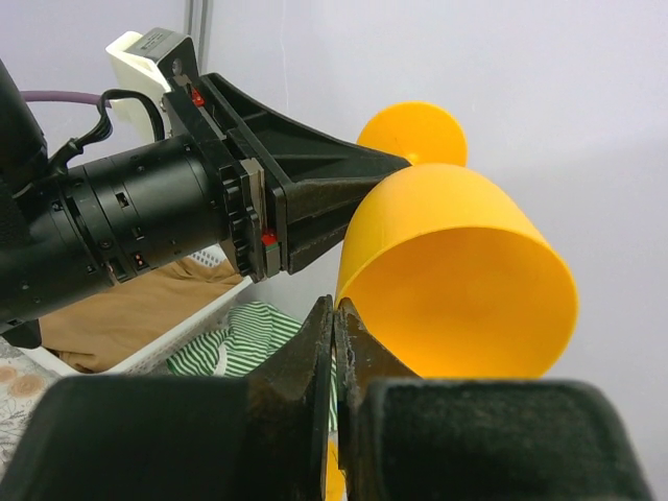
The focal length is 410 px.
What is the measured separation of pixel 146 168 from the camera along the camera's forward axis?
172mm

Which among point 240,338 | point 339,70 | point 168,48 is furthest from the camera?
point 240,338

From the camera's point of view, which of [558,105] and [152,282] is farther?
[152,282]

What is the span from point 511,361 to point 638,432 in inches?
18.45

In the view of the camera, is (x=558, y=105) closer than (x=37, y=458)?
No

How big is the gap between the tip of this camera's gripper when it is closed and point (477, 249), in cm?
6.9

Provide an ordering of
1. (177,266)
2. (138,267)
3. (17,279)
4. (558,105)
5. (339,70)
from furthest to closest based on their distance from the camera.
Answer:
1. (177,266)
2. (339,70)
3. (558,105)
4. (138,267)
5. (17,279)

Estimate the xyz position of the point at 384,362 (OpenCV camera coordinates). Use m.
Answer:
(0.010, 0.023, 0.086)

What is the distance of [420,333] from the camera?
0.610 ft

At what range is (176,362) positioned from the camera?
65.4 cm

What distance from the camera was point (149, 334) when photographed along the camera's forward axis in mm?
612

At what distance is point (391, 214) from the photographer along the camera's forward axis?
14.1 cm

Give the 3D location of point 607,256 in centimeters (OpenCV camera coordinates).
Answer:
(29.8, 0.1, 44.6)

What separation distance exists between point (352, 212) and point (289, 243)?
0.035 m

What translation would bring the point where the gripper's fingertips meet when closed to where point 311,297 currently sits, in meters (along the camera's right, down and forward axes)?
(-0.046, 0.057, 0.577)

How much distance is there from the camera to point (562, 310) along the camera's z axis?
141 millimetres

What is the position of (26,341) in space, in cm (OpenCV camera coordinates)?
(-14.6, 4.1, 18.9)

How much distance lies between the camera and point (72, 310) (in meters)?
0.611

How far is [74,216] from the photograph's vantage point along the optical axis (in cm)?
16.0

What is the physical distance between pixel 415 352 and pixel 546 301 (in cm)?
5.9

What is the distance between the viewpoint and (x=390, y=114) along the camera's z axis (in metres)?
0.244

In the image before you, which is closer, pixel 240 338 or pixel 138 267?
pixel 138 267

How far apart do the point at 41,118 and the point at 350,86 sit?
433 mm

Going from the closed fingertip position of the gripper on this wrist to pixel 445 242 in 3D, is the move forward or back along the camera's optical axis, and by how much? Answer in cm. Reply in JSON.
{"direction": "forward", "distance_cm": 3.4}

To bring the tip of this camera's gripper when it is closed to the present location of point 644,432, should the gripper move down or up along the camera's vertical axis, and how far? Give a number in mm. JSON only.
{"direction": "down", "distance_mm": 192}

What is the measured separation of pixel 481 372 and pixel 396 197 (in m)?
0.080

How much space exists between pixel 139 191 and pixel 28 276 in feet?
0.171
